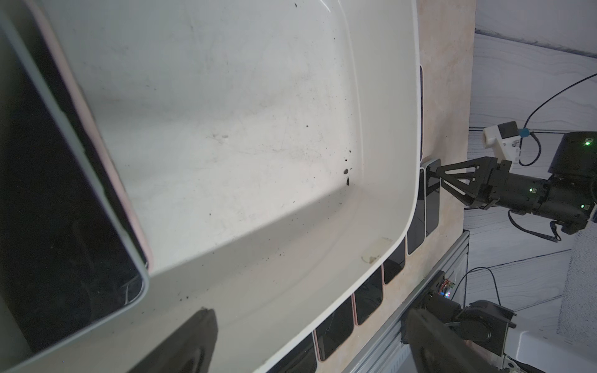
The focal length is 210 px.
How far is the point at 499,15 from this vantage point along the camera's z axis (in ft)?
1.550

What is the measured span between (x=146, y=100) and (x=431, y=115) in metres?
0.448

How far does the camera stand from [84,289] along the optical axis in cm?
10.7

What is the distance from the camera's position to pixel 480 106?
54.3 cm

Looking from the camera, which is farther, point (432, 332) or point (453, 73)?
point (453, 73)

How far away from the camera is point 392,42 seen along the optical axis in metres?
0.208

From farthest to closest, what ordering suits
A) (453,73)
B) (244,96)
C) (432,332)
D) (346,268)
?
(453,73) → (346,268) → (244,96) → (432,332)

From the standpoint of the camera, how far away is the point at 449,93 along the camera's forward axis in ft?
1.450

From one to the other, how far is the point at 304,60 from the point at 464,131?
512mm

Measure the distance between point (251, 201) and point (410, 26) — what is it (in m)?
0.212

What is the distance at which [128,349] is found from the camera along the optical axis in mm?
144

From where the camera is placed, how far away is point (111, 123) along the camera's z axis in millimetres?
130

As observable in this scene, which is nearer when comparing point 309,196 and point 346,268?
point 346,268

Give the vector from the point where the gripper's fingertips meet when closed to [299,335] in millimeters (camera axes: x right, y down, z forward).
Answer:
(-5, 46, 61)

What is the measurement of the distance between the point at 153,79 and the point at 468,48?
62.5 centimetres

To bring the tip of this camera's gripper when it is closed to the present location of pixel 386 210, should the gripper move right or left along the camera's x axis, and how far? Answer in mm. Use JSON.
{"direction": "right", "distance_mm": 96}

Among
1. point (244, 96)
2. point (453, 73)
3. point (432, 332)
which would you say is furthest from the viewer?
point (453, 73)

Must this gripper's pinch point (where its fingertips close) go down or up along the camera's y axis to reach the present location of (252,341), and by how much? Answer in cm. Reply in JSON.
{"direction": "down", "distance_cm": 4.9}

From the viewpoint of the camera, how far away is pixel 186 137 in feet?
0.515

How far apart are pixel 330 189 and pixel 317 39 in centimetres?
15.2

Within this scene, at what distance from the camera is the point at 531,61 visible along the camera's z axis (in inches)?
18.33

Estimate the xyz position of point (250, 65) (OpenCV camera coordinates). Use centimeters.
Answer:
(-4.8, -10.6, 17.9)

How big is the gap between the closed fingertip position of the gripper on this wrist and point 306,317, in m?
0.082

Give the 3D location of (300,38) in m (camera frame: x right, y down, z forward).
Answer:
(-0.005, -0.146, 0.206)

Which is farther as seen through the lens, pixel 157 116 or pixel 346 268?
pixel 346 268

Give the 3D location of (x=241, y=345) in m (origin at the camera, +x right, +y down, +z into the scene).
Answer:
(-0.047, 0.101, 0.152)

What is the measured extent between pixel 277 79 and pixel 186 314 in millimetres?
205
